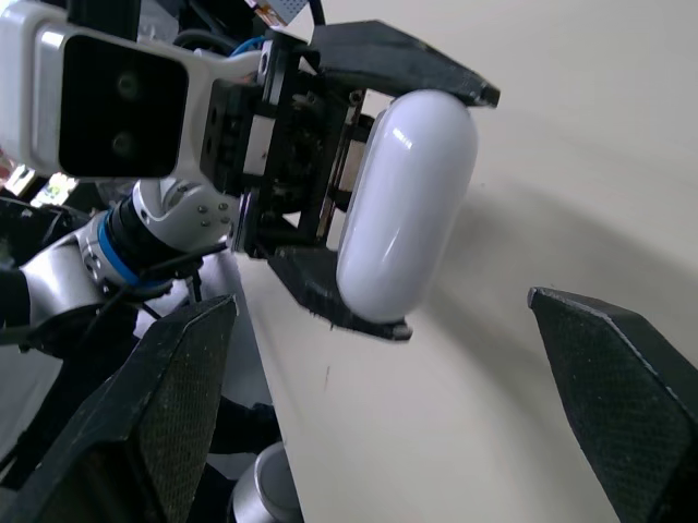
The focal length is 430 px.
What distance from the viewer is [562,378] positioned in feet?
0.29

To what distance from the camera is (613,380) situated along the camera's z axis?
7.2 cm

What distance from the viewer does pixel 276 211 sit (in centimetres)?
15.6

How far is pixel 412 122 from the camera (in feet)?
0.28

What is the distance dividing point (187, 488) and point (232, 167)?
0.338 ft

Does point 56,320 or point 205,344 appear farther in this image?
point 56,320

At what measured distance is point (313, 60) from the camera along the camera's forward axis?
13.5 centimetres

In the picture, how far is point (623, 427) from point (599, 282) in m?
0.12

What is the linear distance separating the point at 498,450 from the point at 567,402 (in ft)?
0.30

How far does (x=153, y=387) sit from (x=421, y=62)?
84 millimetres

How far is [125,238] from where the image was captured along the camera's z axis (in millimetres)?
292

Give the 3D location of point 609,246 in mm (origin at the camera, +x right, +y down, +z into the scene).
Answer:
(109, -7, 178)

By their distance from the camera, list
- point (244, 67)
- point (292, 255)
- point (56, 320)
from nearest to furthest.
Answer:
point (292, 255), point (244, 67), point (56, 320)

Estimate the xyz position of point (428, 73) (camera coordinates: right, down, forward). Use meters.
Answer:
(0.017, -0.042, 0.093)

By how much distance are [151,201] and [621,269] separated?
0.847 ft

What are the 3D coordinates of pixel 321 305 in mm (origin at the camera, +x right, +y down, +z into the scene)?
(-8, 11, 113)

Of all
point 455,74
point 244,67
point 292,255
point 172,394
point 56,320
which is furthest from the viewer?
point 56,320

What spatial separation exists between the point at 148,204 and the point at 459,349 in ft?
0.68

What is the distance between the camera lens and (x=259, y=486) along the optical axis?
13.68 inches

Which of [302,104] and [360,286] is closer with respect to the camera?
[360,286]

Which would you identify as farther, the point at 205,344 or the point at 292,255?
the point at 292,255

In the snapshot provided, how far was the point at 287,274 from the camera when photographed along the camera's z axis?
0.13 metres

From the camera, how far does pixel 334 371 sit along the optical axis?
0.24 metres
